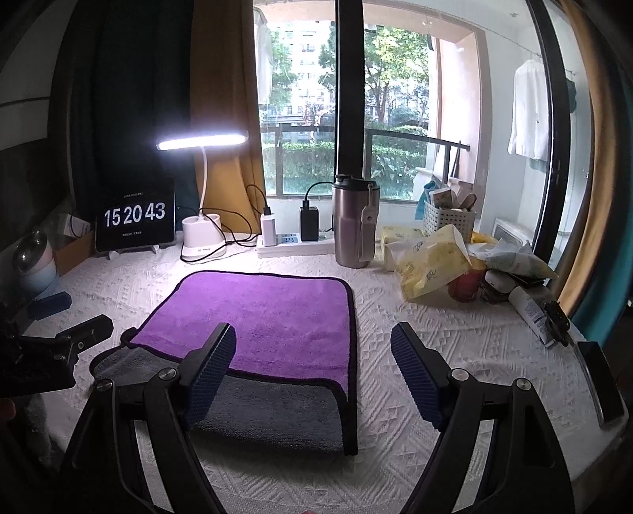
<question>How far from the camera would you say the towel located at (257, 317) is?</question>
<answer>The camera sees the towel located at (257, 317) at a depth of 323 mm.</answer>
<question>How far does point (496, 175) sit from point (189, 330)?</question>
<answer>The actual distance between point (189, 330) and point (496, 175) is close to 2511 mm.</answer>
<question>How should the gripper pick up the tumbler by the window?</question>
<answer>Grip its body firmly, keeping it upright.</answer>
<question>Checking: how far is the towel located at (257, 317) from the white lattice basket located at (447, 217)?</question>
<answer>distance from the towel located at (257, 317) to the white lattice basket located at (447, 217) is roughly 399 mm</answer>
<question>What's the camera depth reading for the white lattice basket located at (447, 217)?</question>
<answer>The picture puts the white lattice basket located at (447, 217) at a depth of 434 mm.</answer>
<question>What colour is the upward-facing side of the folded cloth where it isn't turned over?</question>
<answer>That side of the cloth is purple.</answer>
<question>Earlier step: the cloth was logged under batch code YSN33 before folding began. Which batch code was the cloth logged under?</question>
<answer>YSN33</answer>
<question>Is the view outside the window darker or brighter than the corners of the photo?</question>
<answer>Brighter; the corners are dark.</answer>
